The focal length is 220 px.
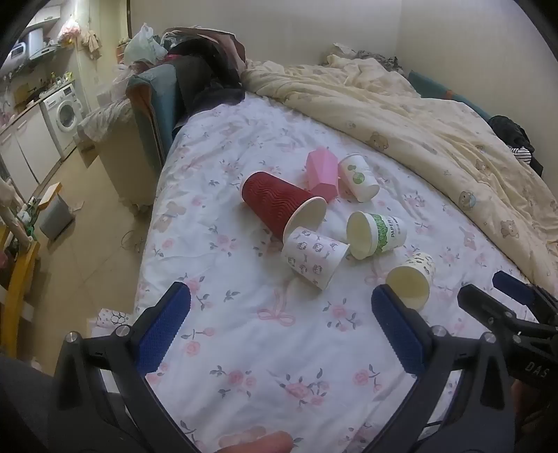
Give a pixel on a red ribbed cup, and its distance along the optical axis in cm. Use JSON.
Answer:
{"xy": [279, 205], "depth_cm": 28.8}

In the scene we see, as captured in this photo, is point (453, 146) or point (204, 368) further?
point (453, 146)

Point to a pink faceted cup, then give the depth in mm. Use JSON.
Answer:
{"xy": [323, 174], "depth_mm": 375}

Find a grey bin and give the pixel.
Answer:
(55, 215)

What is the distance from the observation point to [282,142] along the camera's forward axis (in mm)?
516

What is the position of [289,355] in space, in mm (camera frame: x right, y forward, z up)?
(11, 216, -153)

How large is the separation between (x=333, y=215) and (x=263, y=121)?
387 mm

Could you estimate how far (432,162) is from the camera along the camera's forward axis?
0.43 meters

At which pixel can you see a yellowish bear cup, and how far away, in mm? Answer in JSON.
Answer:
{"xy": [413, 279], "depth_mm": 238}

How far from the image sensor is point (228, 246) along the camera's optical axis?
1.021ft

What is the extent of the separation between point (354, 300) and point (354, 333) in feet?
0.16

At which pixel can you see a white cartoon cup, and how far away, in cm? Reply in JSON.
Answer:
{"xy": [314, 258], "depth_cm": 24.9}

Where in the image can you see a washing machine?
(64, 112)

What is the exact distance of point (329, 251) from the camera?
0.25 metres

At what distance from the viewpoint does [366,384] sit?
190 millimetres

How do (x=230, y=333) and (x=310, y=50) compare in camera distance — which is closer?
(x=230, y=333)

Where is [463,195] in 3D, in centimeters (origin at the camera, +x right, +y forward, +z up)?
(44.4, 37.6, 6.8)

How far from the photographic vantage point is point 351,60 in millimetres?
1043

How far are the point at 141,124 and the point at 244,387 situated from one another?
1.842ft

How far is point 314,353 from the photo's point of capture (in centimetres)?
22.1

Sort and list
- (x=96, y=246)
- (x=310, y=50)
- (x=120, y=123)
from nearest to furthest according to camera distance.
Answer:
(x=120, y=123), (x=96, y=246), (x=310, y=50)

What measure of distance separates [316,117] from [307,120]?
0.102 ft

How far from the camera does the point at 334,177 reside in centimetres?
37.9
